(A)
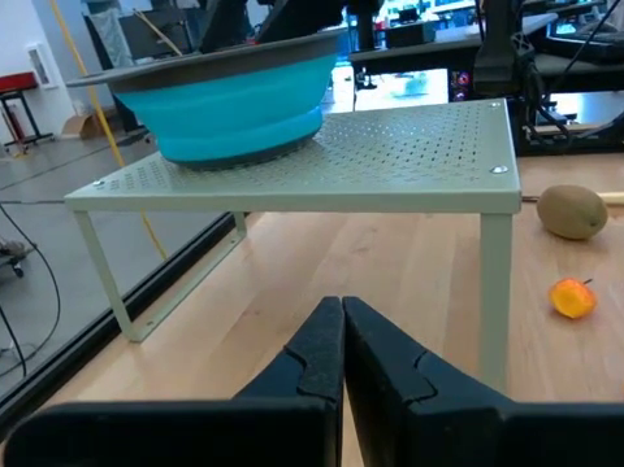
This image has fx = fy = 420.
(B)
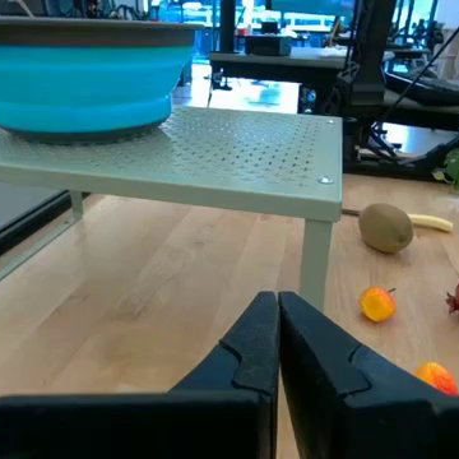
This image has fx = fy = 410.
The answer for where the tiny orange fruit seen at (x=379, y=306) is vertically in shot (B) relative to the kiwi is down.
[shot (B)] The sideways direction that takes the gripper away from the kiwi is left.
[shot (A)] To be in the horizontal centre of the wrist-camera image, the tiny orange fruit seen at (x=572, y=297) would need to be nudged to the left.
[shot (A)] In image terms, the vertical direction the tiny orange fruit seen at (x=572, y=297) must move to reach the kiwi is up.
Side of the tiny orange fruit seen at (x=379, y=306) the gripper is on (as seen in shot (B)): left
